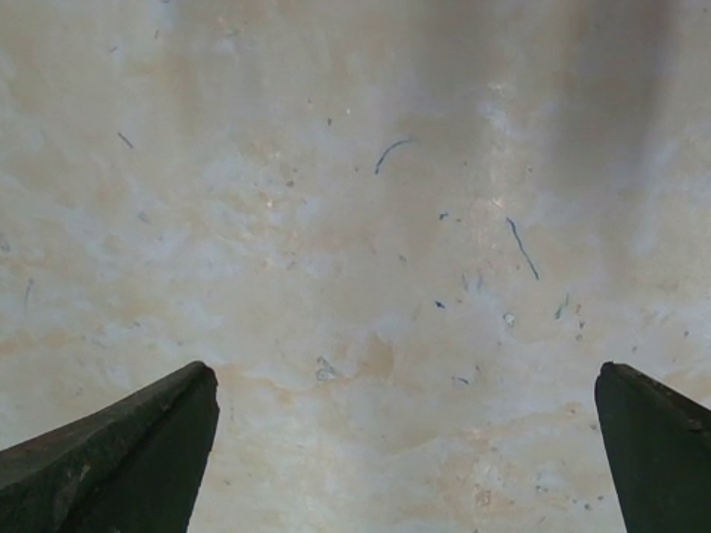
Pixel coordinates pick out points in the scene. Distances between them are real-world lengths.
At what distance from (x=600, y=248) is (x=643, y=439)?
0.102 meters

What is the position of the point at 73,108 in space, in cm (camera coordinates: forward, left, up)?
(25.2, 10.4, 5.9)

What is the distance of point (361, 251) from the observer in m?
0.236

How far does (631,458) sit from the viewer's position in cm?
12.0

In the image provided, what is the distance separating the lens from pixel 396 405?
0.264 m

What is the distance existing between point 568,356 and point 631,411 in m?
0.108

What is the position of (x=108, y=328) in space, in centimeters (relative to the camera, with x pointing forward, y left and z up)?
(30.1, 11.0, -2.8)

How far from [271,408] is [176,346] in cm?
5.0

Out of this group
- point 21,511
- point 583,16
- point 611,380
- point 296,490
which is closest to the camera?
point 21,511

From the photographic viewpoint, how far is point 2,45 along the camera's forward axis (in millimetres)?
250

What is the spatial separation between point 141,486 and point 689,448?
0.294 ft

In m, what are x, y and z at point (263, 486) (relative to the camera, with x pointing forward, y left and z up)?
(0.316, 0.044, -0.108)

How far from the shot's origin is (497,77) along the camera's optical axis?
192 mm

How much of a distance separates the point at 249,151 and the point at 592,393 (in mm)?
153

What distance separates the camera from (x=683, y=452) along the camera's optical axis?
96 mm

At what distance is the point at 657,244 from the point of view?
0.644 feet

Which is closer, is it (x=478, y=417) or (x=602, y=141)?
(x=602, y=141)

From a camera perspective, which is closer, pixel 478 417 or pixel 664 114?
pixel 664 114

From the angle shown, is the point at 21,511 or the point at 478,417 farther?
the point at 478,417

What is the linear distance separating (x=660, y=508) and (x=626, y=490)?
2.0 cm

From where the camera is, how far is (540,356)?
23.0 cm

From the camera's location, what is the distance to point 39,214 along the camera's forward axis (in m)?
0.284

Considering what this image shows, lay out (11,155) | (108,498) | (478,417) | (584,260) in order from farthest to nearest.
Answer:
(11,155), (478,417), (584,260), (108,498)
